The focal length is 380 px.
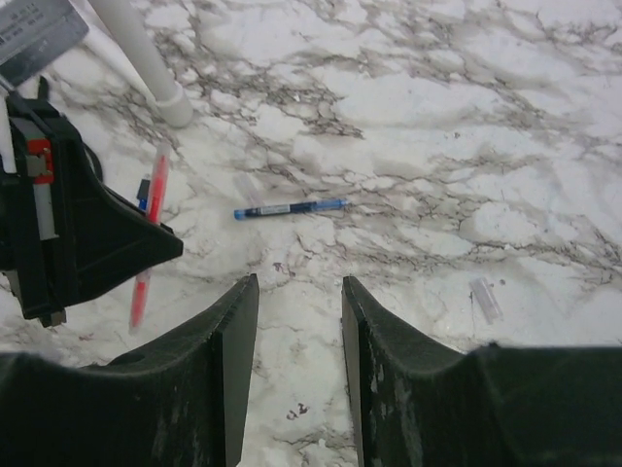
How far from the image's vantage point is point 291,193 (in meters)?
0.407

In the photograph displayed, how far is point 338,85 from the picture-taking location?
44.3 centimetres

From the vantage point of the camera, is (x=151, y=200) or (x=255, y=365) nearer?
(x=151, y=200)

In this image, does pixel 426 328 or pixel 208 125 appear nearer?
pixel 426 328

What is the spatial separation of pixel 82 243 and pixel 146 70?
20.6 centimetres

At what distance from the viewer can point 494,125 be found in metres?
0.426

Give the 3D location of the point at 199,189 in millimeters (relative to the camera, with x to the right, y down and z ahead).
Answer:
(-123, -51, 409)

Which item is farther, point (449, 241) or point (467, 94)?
point (467, 94)

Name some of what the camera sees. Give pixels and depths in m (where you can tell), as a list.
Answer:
- clear cap (485, 299)
- blue pen (290, 207): 0.393 m

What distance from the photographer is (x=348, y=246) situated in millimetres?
390

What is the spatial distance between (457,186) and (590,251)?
14.9cm

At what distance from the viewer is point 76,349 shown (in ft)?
1.201

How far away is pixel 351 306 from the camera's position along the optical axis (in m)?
0.113

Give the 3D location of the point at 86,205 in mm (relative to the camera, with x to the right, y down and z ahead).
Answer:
(-117, -16, 194)

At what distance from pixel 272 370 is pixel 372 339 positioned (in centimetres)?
29.8

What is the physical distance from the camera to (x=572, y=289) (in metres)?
0.376

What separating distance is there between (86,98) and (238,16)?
20.9 cm

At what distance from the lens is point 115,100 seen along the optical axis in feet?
1.446
